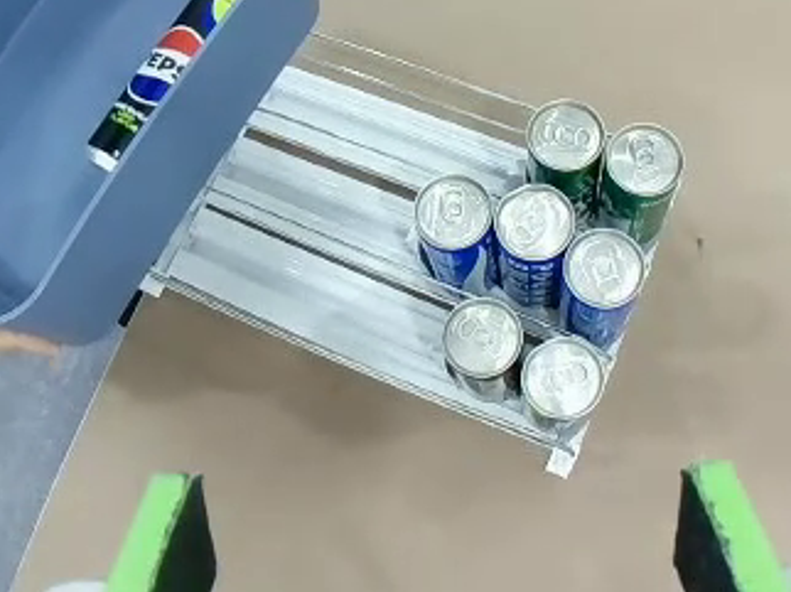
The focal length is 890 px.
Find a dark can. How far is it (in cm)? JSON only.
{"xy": [642, 178], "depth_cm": 56.0}
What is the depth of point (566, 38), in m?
0.760
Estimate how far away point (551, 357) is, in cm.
54.1
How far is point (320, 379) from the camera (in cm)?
67.8
